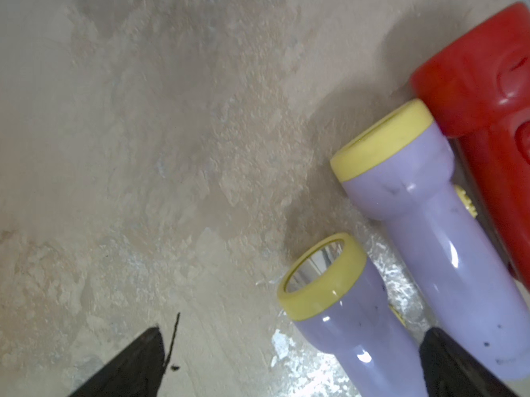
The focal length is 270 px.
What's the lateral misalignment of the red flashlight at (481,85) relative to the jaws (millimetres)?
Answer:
69 millimetres to the right
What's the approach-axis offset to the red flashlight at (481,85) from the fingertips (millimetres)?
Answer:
44 millimetres
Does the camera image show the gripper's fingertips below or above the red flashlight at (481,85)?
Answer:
below
